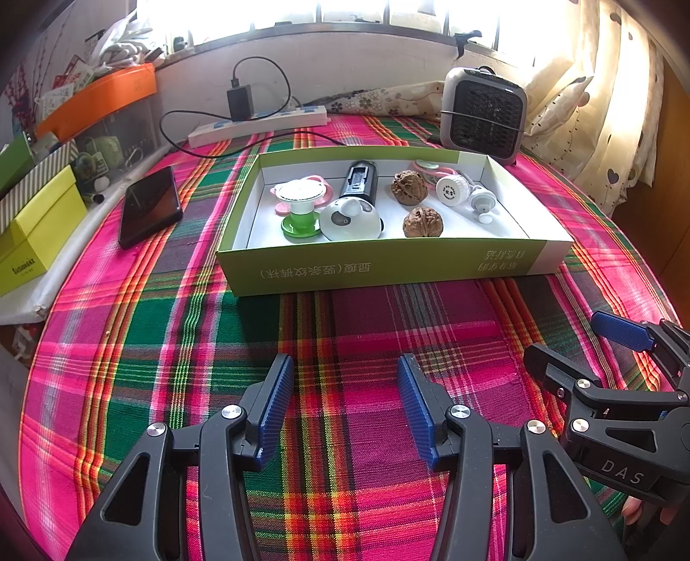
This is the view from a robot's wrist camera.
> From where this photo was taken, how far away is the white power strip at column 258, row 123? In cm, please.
About 36.9 cm.
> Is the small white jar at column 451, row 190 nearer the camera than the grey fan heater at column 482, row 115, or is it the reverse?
The nearer one is the small white jar.
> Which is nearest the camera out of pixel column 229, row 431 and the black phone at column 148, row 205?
The closer one is pixel column 229, row 431.
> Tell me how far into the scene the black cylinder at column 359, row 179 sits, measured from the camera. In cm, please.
Its depth is about 20.3 cm.
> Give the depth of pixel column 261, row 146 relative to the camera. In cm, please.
32.9 cm or so.
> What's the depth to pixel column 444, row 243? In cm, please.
Somewhere near 13.3 cm.
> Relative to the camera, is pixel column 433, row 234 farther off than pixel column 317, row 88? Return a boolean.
False
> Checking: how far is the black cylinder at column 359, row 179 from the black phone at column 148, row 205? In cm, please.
About 22.6 cm.
